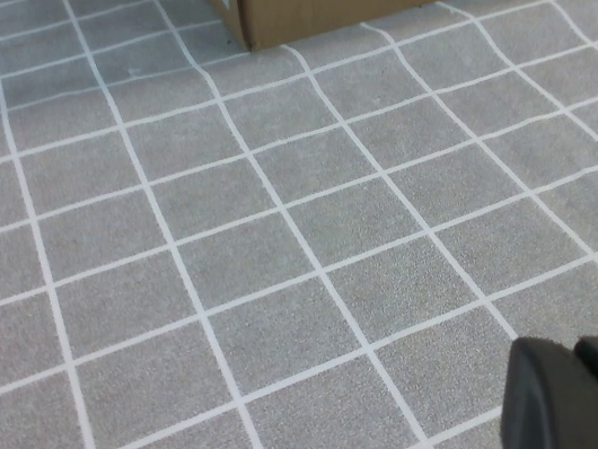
Range to the surface at 464,126 (centimetres)? Answer: 32.2 centimetres
closer to camera: the surface at 159,364 or the surface at 166,113? Answer: the surface at 159,364
How far off is the surface at 440,334 from whoever took this picture (centimetres)? Answer: 24.4 centimetres
the surface at 429,272 further than 40 centimetres from cam
Write 1 for yes and 0 for no. Answer: 0
Can you tell how far the surface at 309,114 is from the camera (centimetres)? Answer: 33.4 centimetres
Is the surface at 326,81 out past 20 centimetres from the camera? Write 1 for yes and 0 for no. Answer: 1
In three-dimensional space, how far apart are the surface at 464,126 and the surface at 429,272 (centimetres)? Answer: 9.1 centimetres
